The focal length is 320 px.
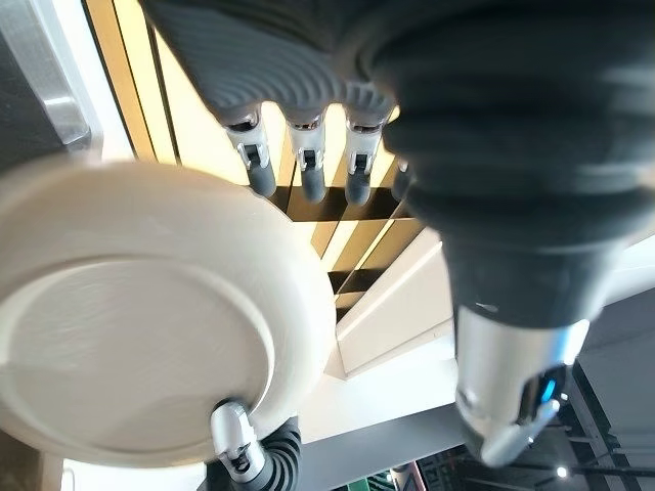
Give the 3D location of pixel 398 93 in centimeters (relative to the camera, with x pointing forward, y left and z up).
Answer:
(6.1, -1.2, 3.2)

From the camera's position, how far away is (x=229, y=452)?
7.31 inches

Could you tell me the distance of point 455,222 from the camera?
0.212 feet

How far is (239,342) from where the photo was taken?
17.9 cm

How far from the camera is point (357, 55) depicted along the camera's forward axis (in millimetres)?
61

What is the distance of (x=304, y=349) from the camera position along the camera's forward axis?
0.625 feet

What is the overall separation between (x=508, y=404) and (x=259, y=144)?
0.143 m

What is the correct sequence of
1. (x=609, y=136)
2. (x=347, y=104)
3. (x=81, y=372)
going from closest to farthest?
(x=609, y=136)
(x=347, y=104)
(x=81, y=372)

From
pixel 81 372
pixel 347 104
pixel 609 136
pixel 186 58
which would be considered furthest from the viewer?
pixel 81 372

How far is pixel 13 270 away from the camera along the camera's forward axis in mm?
135

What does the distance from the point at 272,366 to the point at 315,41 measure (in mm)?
165

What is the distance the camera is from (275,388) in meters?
0.201

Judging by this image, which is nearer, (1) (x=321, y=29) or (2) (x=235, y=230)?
(1) (x=321, y=29)

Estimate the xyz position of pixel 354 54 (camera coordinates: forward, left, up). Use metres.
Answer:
(0.061, -0.004, 0.040)

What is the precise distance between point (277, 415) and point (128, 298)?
122mm

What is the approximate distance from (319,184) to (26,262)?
0.152 meters

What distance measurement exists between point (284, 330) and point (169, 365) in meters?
0.070

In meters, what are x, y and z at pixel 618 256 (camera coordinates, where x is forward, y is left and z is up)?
(0.061, -0.054, 0.001)

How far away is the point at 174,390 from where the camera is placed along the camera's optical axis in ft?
0.634

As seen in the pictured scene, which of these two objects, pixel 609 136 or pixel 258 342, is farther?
pixel 258 342

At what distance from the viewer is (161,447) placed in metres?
0.210

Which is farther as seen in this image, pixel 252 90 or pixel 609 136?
pixel 252 90

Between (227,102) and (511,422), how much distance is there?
123 mm
